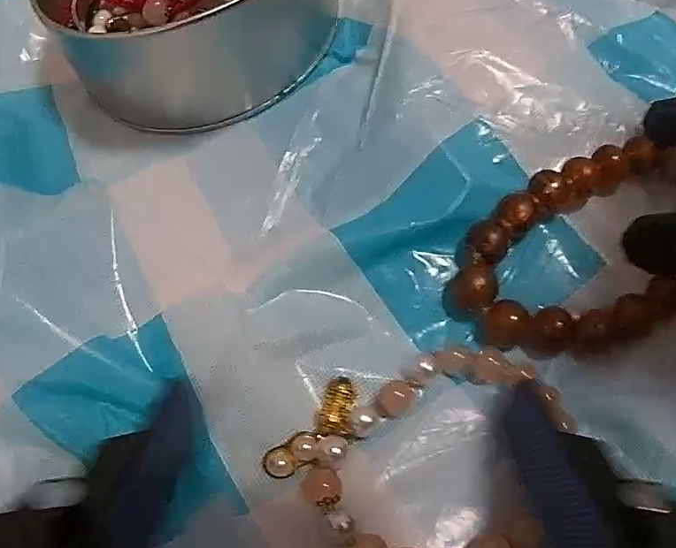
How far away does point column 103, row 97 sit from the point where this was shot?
Approximately 0.157 metres.
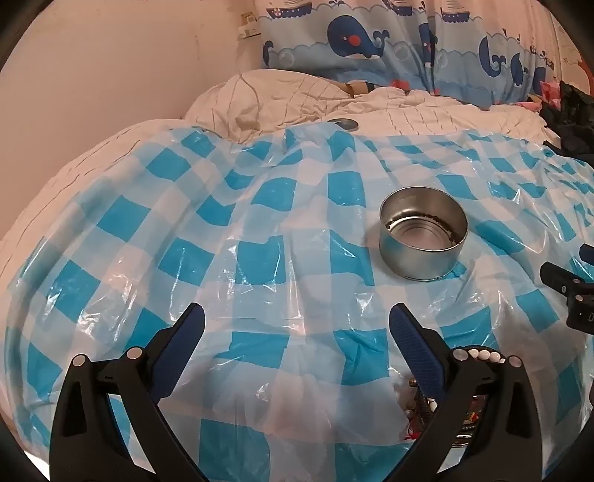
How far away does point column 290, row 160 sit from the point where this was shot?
Approximately 0.378 metres.
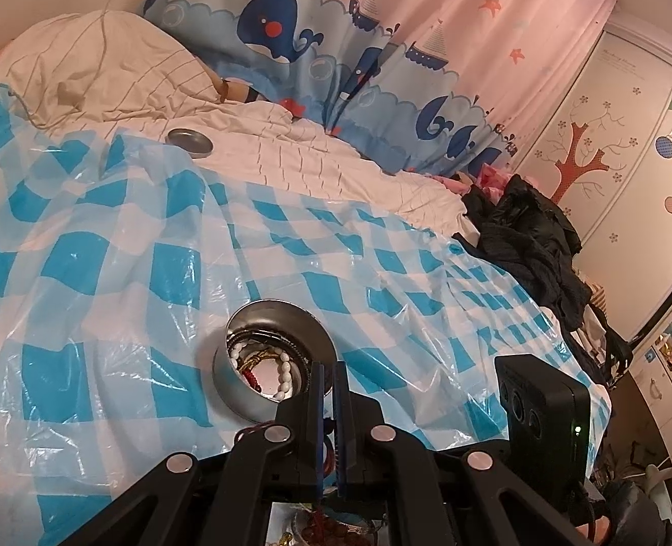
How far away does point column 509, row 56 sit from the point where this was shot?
Approximately 0.947 metres.
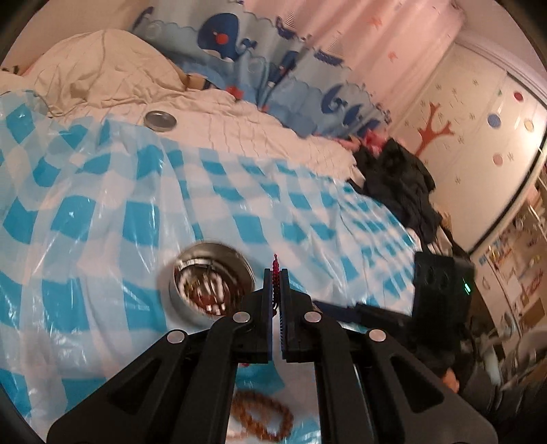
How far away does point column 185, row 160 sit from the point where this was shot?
Approximately 0.411 metres.
